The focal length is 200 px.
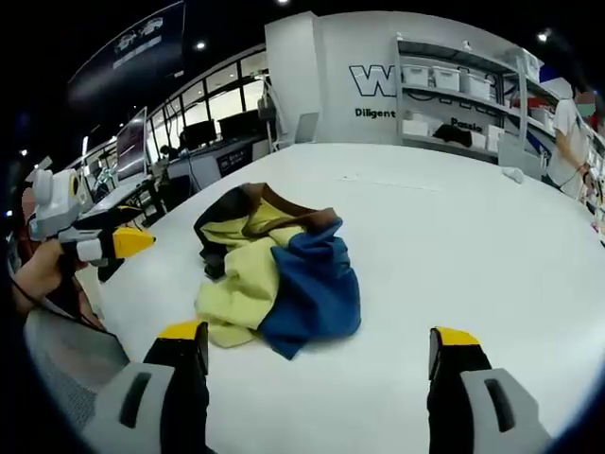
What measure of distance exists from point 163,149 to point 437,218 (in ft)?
17.26

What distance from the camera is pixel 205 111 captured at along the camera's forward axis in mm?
3210

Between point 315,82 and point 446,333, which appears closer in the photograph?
point 446,333

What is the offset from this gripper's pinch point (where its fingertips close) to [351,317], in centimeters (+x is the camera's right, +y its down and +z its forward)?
(2.4, 2.0, 4.6)

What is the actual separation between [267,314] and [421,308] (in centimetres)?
15.9

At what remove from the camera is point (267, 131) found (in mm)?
2328

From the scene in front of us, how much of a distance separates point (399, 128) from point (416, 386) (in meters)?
2.09

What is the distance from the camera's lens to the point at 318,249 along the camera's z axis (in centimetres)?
18.9

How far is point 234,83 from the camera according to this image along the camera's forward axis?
275.1cm

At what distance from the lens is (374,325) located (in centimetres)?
17.6

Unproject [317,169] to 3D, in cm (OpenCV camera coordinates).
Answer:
(1.2, -21.4, 61.1)

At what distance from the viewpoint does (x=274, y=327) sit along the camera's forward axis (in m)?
0.17

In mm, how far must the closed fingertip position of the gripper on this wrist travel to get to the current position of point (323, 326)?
38

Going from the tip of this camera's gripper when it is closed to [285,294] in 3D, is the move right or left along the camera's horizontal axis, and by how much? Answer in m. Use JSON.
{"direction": "left", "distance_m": 0.038}

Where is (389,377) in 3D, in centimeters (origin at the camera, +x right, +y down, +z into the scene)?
(6.5, 12.0, 13.0)

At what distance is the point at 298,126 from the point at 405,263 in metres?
2.39

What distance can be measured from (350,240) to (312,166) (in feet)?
1.42

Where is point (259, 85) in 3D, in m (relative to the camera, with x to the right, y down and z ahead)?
(-0.959, -2.685, 2.693)

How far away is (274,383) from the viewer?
136 mm

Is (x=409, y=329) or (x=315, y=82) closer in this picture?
(x=409, y=329)

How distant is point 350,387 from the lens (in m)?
0.13

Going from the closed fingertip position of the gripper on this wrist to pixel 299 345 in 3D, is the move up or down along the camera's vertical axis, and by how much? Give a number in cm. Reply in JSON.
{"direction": "down", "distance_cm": 4.5}

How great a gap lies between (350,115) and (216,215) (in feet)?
8.57

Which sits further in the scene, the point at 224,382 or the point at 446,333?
the point at 224,382

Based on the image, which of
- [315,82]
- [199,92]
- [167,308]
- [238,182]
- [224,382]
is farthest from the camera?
[199,92]

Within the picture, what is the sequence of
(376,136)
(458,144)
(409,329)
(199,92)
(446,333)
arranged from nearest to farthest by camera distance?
1. (446,333)
2. (409,329)
3. (458,144)
4. (376,136)
5. (199,92)

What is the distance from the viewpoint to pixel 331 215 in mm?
236
